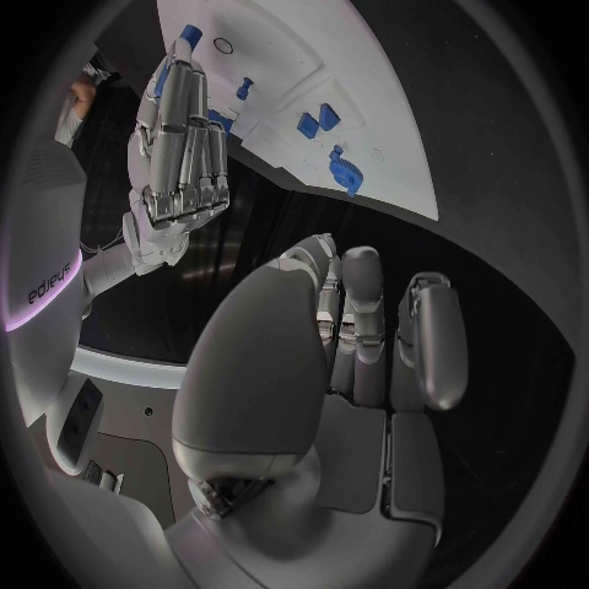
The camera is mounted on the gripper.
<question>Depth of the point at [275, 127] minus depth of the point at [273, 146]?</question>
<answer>My estimate is -2.9 inches.</answer>
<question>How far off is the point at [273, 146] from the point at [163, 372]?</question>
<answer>My estimate is 61.6 inches.</answer>
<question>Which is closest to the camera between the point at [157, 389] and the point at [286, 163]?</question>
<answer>The point at [286, 163] is closer to the camera.</answer>
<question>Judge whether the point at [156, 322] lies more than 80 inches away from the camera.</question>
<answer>No.</answer>
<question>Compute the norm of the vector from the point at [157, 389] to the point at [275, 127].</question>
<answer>About 65.9 inches apart.</answer>
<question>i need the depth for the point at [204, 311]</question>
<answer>Looks like 48.5 inches.</answer>
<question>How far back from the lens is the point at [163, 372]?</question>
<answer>Approximately 43.8 inches.</answer>
